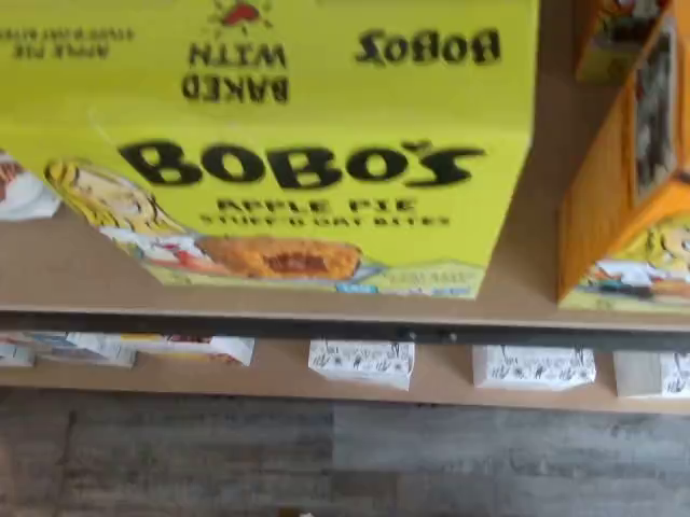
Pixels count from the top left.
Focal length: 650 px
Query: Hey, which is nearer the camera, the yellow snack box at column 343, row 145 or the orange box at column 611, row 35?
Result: yellow snack box
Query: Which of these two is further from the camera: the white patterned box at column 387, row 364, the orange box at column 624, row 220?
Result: white patterned box
